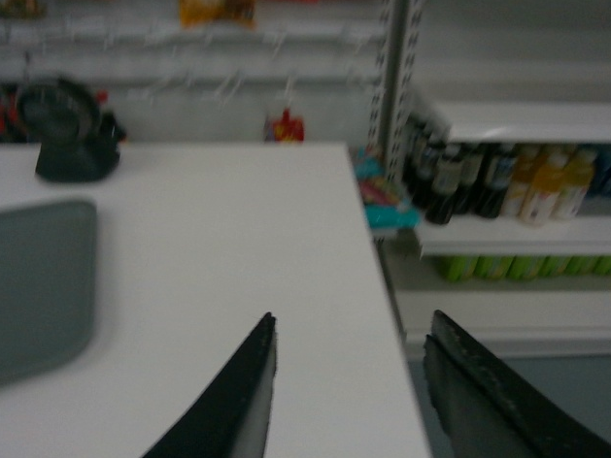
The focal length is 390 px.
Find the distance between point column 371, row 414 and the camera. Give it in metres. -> 0.274
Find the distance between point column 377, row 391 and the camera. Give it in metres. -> 0.289
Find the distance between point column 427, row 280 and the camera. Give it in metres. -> 1.182
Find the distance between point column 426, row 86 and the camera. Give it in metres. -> 0.986
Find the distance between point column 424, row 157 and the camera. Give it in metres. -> 0.974
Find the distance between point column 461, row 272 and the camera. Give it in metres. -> 1.148
